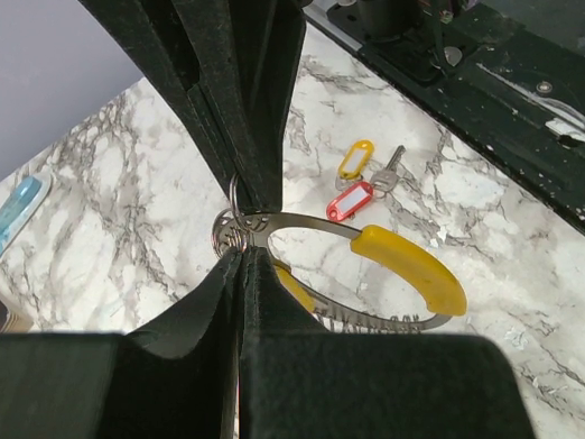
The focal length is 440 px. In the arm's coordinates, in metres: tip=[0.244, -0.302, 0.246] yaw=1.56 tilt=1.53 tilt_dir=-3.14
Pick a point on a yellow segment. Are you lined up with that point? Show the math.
Yellow segment: pixel (414, 266)
Going straight down, the gripper lands at: (389, 402)
Error right in the image ≈ 0.050 m
Error up in the image ≈ 0.005 m
Image right, in the arm's axes = (cos(yaw), sin(yaw)) = (cos(1.56), sin(1.56)) = (0.011, 1.000)
Image up, in the arm's axes = (-sin(yaw), cos(yaw)) = (-1.000, 0.011)
Move = error right · image right + error up · image up = 0.050 · (0.011, 1.000) + 0.005 · (-1.000, 0.011) = (-0.004, 0.050) m
Goal = tip + move = (0.244, -0.302) + (-0.004, 0.050) = (0.240, -0.252) m
Distance to move = √((-0.004)² + 0.050²) = 0.050 m
Lined up (within 0.02 m)? 0.050 ≥ 0.02, so no
